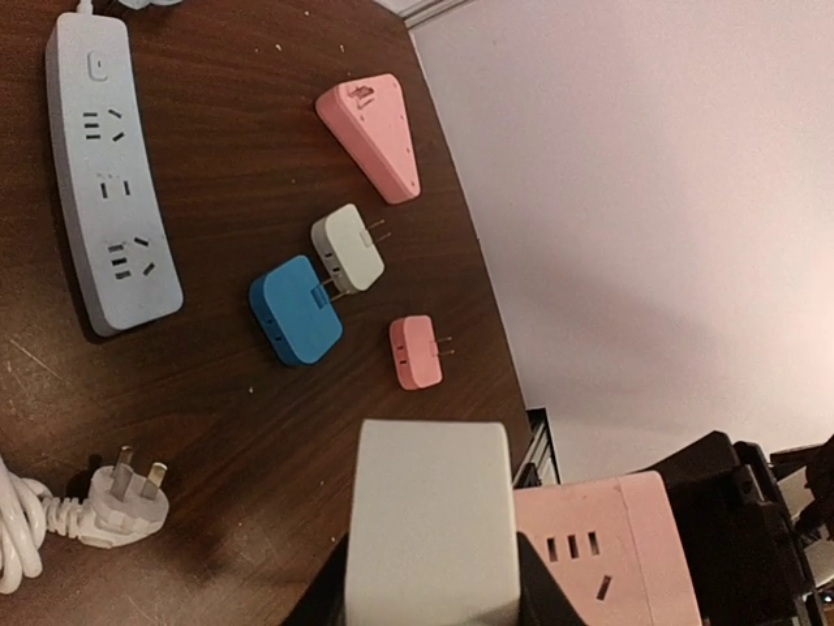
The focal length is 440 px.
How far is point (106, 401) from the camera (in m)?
0.167
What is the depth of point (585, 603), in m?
0.099
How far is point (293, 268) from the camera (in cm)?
27.6
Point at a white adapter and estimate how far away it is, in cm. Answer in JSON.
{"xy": [343, 240], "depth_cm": 32.9}
